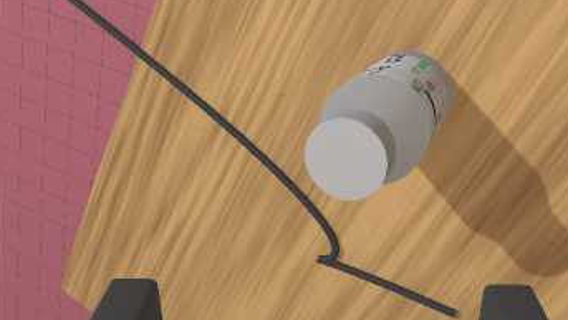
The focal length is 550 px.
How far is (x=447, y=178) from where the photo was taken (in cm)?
28.4

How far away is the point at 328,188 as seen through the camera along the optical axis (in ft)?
0.634

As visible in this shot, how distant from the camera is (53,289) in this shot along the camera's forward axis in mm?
449

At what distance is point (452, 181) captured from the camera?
283 millimetres

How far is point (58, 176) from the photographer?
15.97 inches

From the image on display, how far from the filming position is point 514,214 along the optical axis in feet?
0.904

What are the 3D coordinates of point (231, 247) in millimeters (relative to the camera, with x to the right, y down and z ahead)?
(-34, 57, 360)

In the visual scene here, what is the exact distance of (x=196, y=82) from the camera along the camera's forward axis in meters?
0.329

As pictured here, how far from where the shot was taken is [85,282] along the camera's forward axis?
430 mm

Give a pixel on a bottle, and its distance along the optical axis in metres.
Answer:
(378, 125), 0.186 metres

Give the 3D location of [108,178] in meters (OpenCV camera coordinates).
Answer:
(-0.120, 0.012, 0.385)
